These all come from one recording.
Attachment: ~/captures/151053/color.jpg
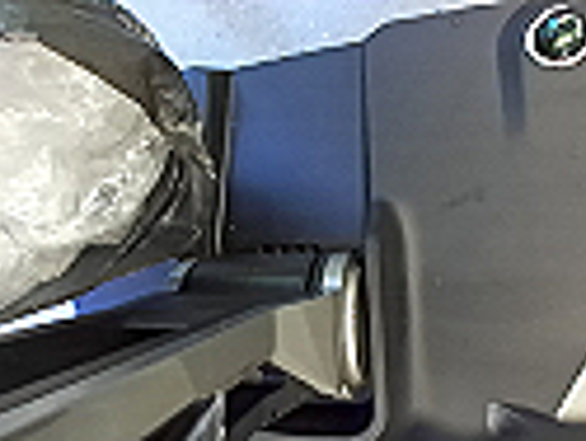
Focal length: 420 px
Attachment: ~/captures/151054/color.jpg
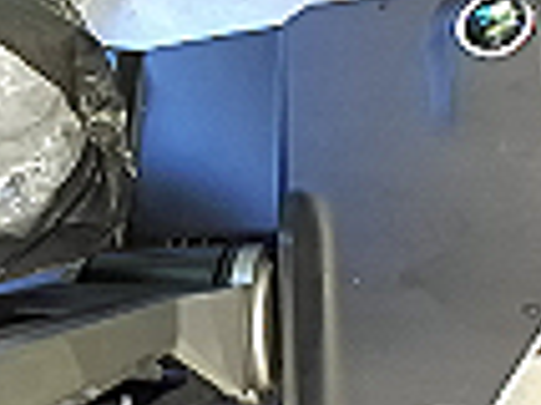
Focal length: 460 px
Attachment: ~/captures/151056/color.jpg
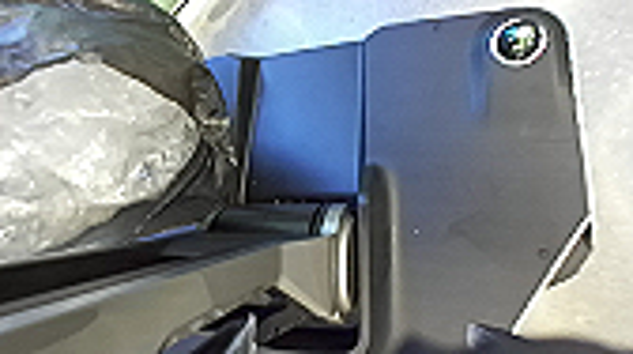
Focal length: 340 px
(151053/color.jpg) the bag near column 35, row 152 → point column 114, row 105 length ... 2.2 inches
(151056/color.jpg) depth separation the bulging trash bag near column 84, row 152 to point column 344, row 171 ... 6.0 inches
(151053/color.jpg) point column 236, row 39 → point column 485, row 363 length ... 28.0 inches
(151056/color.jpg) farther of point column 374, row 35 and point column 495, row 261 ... Point column 374, row 35
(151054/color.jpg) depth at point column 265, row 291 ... 13.5 inches
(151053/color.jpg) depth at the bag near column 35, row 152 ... 9.6 inches
